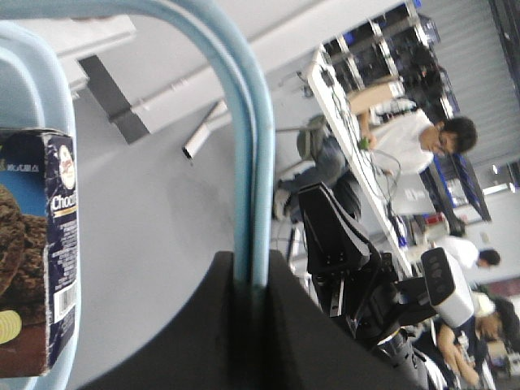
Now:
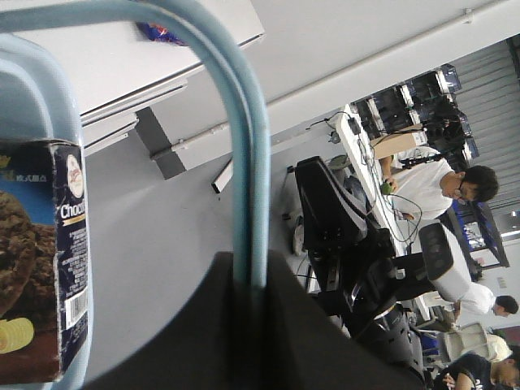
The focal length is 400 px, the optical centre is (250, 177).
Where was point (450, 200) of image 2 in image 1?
[430, 155]
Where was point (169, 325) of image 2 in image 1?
on the gripper
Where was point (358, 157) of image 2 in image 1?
[332, 110]
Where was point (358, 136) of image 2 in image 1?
[332, 89]
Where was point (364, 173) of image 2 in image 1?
[339, 127]
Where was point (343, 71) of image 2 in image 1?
[308, 11]
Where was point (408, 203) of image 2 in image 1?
[387, 160]
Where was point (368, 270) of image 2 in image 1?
moved
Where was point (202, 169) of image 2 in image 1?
[169, 132]
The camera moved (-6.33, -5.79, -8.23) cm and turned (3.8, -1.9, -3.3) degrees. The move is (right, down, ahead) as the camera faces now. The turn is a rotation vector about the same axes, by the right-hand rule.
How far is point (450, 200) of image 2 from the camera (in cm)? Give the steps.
In image 1: (430, 155)
Lens distortion: small
Corrected for the turn = (430, 155) rotated by (-3.8, 1.9, 3.3) degrees = (446, 192)
Shift in y = 192 − 200 = -8 px, too small to triangulate
Depth by eye ≈ 232.1 cm
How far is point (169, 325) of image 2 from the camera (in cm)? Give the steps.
In image 1: it moves with the camera, so can't triangulate
Depth by eye ≈ 7.8 cm
